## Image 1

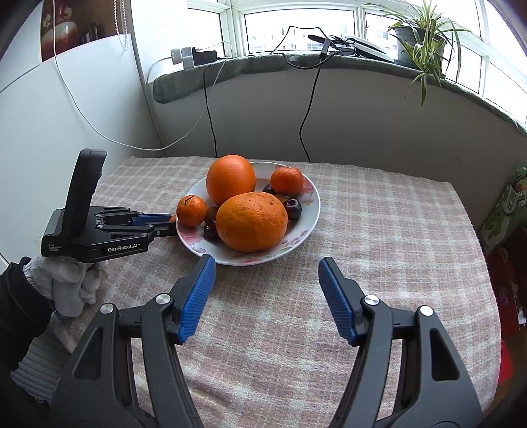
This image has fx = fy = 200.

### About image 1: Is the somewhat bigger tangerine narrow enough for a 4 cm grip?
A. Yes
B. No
B

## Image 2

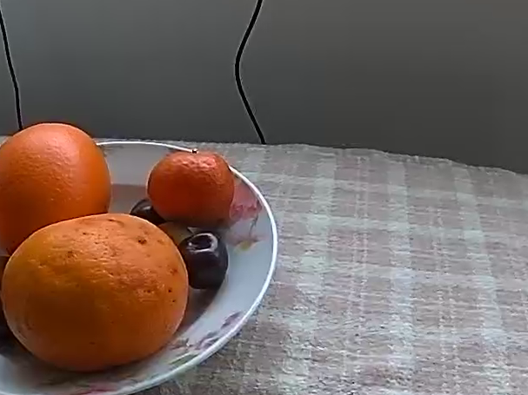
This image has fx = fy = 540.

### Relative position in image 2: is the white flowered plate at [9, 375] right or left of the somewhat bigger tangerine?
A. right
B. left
B

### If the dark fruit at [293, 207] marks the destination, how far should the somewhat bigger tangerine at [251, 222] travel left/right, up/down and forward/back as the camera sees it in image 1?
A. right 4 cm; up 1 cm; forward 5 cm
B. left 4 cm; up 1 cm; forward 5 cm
A

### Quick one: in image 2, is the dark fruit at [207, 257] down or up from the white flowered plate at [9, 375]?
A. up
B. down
A

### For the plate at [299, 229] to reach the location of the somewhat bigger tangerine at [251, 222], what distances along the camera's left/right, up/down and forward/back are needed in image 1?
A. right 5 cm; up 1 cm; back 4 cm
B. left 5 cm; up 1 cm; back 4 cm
B

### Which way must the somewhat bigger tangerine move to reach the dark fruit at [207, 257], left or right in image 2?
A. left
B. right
B

